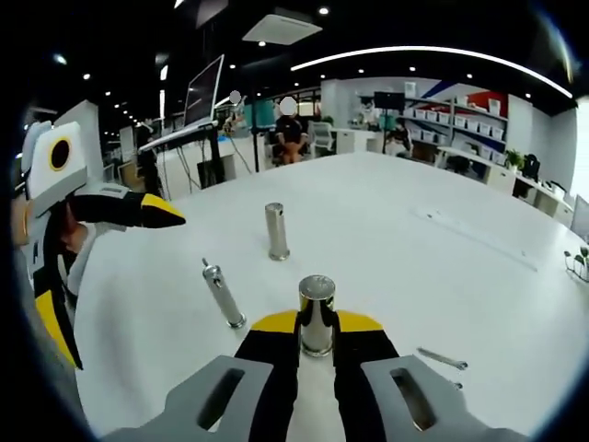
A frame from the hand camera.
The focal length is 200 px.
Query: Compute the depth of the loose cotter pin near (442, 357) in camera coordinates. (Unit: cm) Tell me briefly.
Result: Around 10.2 centimeters.
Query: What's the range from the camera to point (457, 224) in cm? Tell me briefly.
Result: Around 28.6 centimeters.
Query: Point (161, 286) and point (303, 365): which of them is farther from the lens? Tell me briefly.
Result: Point (161, 286).
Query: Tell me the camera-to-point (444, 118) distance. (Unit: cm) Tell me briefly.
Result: The depth is 345.0 centimeters.
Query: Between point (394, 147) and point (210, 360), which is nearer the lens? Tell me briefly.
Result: Point (210, 360).
